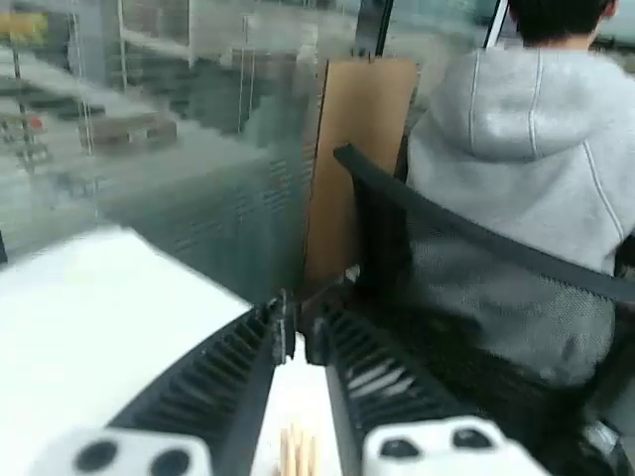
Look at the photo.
How far back from the lens is point (96, 339)? In inches, please.
Roughly 19.9 inches.
How much distance separates the camera from point (79, 135)? In inches, please.
Roughly 24.8 inches.
Depth estimate for point (285, 394), please. In inches, please.
Roughly 19.1 inches.
